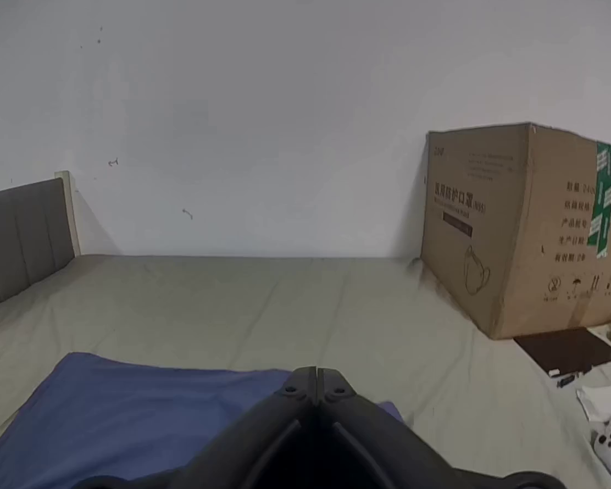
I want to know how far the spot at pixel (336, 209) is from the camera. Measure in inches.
about 46 in
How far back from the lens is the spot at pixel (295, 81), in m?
about 1.03 m
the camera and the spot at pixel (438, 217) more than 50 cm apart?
yes
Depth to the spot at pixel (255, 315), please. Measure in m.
about 0.77 m
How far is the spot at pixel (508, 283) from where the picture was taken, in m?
about 0.59 m
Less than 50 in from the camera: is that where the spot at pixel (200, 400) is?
yes
